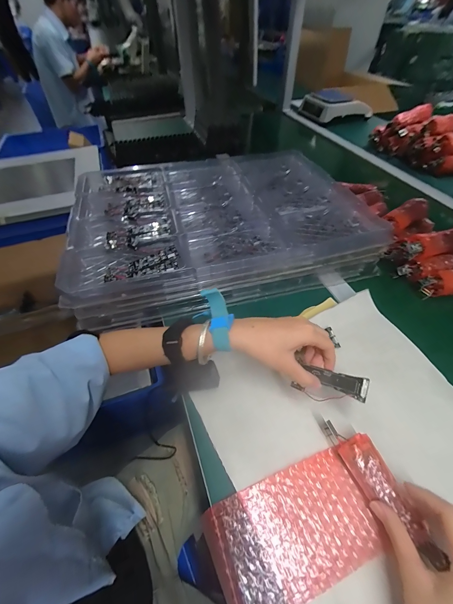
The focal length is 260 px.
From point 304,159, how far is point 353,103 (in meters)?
0.618

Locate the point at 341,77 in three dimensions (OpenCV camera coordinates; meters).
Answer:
(0.686, -1.343, 1.552)

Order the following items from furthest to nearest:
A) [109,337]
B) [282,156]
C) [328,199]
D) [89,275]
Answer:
[282,156], [328,199], [89,275], [109,337]

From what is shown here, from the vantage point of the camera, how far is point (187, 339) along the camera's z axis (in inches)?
11.95

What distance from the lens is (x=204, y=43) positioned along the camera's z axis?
1002mm

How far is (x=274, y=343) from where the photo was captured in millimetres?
288

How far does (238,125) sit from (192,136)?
0.198m

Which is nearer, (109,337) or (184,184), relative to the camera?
(109,337)

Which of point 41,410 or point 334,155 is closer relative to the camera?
point 41,410

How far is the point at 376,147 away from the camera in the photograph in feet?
2.898

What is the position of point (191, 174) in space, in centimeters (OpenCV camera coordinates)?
(-8.6, -31.5, 64.2)

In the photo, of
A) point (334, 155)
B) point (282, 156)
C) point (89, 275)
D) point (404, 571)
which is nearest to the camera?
point (404, 571)

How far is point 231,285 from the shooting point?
1.405 ft

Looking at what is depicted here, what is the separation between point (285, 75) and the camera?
109.5 centimetres

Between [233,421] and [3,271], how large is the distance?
0.762m

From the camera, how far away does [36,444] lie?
0.791ft

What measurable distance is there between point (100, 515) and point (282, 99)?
1.494 meters

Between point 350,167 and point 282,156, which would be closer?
point 282,156

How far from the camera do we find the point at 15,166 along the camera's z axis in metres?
0.851

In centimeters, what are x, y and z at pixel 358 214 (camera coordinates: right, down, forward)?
(25.8, -17.0, 50.8)

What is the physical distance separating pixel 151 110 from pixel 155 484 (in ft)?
4.514

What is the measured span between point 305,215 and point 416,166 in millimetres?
557

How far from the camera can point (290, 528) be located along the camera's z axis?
10.20 inches
